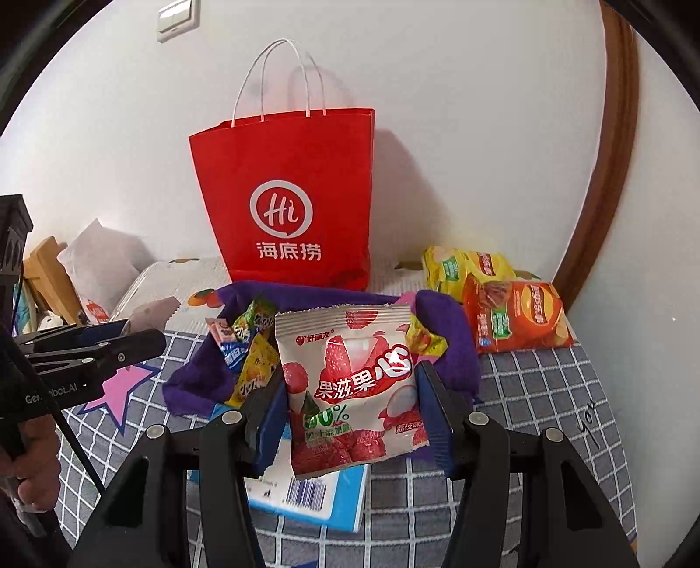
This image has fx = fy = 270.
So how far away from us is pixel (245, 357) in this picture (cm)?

The estimated depth of pixel (245, 357) from the camera is 28.7 cm.

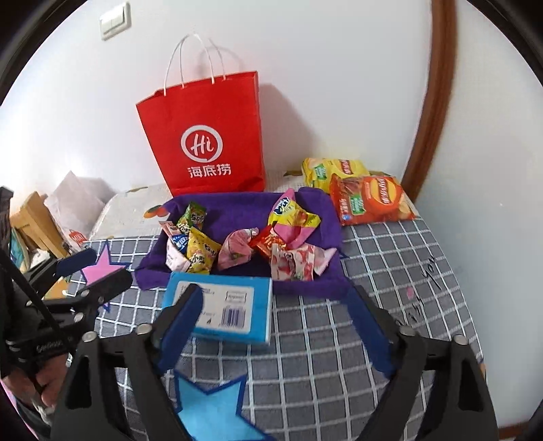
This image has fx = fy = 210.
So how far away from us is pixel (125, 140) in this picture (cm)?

The estimated depth of pixel (125, 140) from the camera is 42.4 cm.

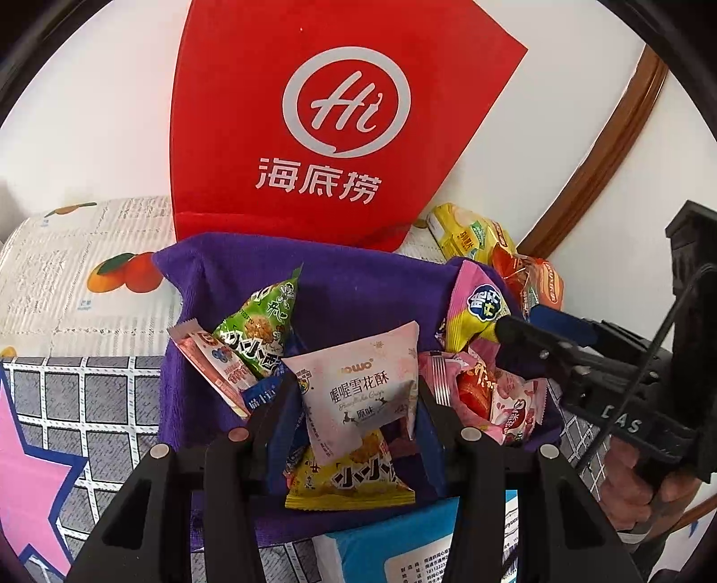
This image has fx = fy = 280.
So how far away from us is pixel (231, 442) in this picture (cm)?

The estimated depth of pixel (231, 442) from the camera is 7.0 cm.

